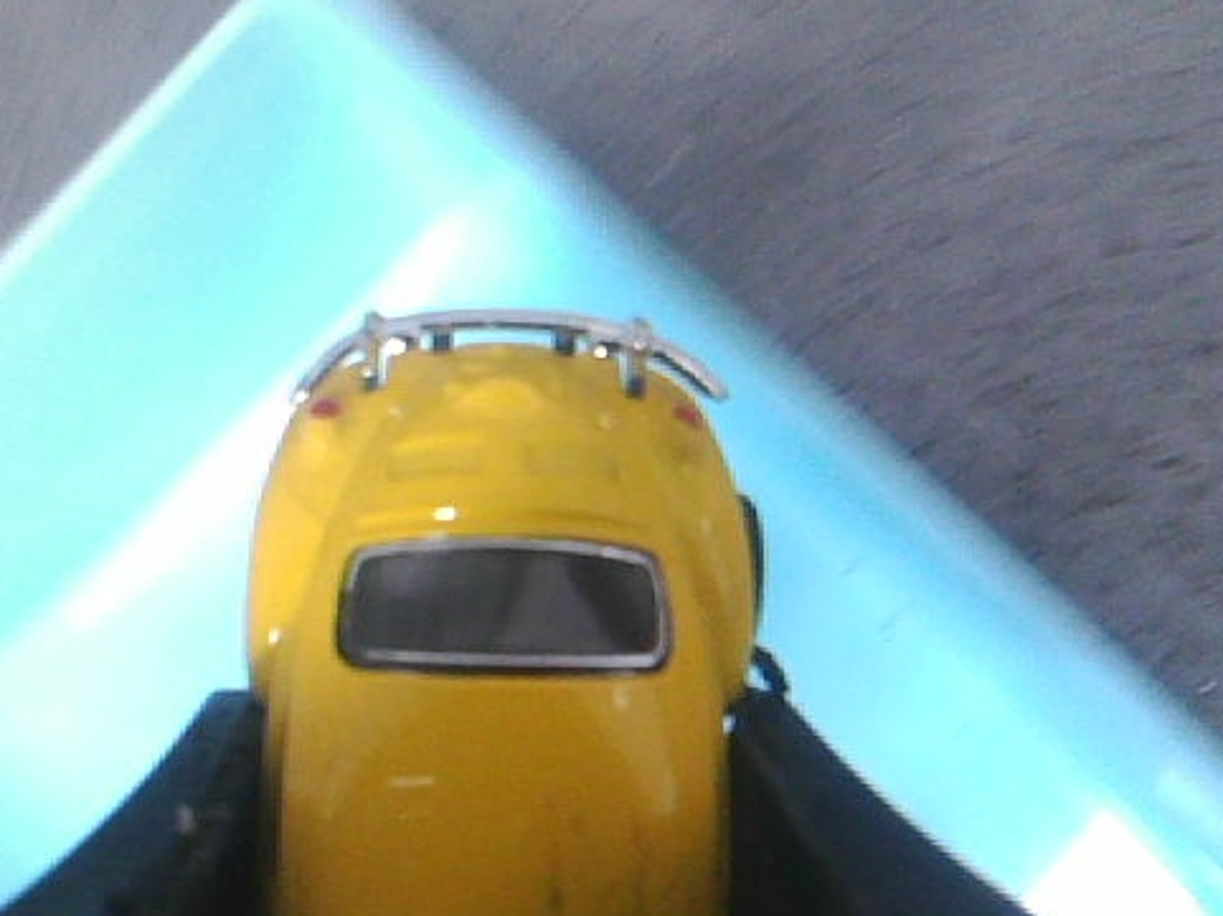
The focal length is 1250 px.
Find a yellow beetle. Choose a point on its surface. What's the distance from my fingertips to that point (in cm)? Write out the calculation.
Where the fingertips would meet: pixel (486, 845), depth ≈ 11.6 cm
Yellow beetle: pixel (503, 605), depth ≈ 9.5 cm
Forward = object depth - fingertip depth = 9.5 - 11.6 = -2.1 cm
Right of the fingertips ≈ 0.1 cm
Down from the fingertips ≈ -2.4 cm
Total distance = sqrt(forward^2 + right^2 + down^2) = sqrt((-2.1)^2 + 0.1^2 + (-2.4)^2) = 3.2 cm
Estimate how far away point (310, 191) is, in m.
0.256
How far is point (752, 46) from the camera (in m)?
0.301
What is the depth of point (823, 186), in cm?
29.2
